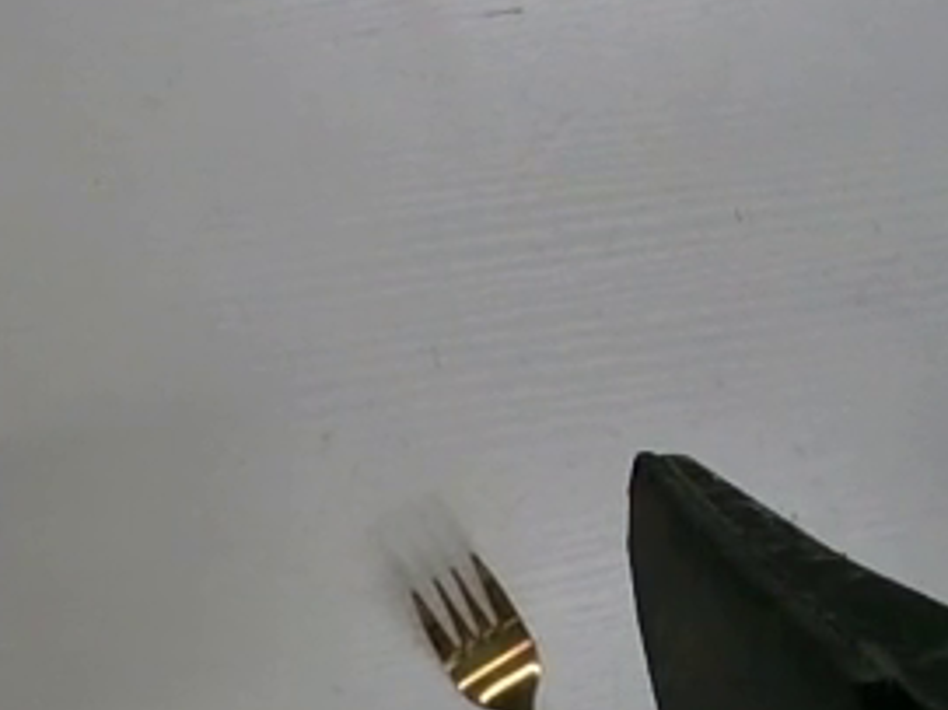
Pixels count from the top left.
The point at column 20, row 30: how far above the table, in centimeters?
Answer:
Its height is 0.0 cm.
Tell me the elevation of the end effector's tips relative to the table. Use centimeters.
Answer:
The drop is 19.3 cm.
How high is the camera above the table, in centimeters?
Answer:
It's 33.7 cm up.
